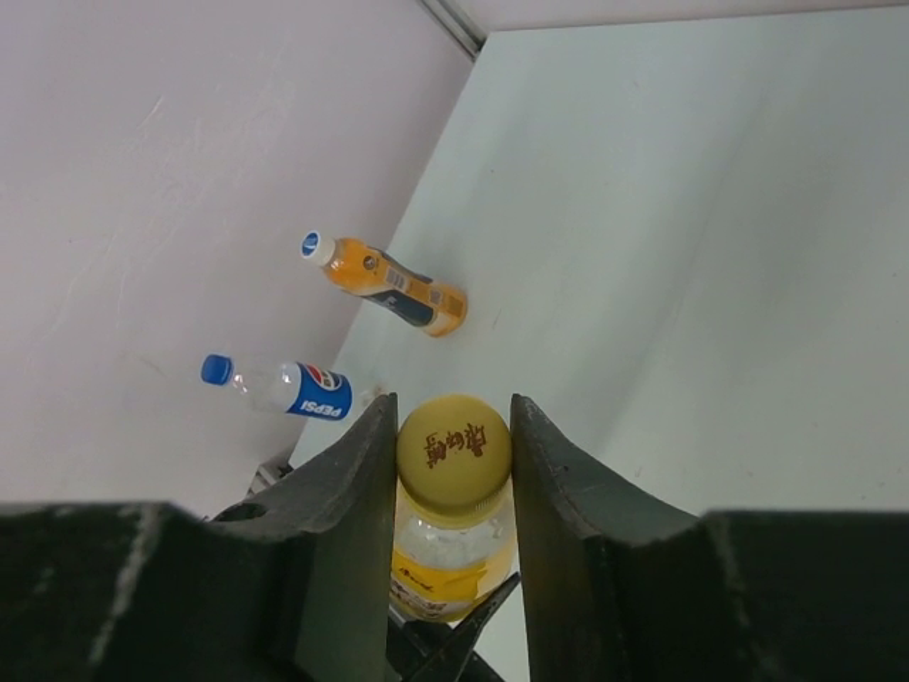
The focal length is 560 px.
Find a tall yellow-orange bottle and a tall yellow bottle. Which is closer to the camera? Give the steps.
Tall yellow-orange bottle: pixel (358, 269), depth ~ 55.6 cm
Tall yellow bottle: pixel (452, 446), depth ~ 13.0 cm
Comparison: 13.0 < 55.6
Closer: tall yellow bottle
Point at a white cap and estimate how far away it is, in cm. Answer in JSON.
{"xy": [317, 249], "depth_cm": 53.3}
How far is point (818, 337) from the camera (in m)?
0.445
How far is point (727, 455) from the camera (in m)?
0.463
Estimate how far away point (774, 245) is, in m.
0.486
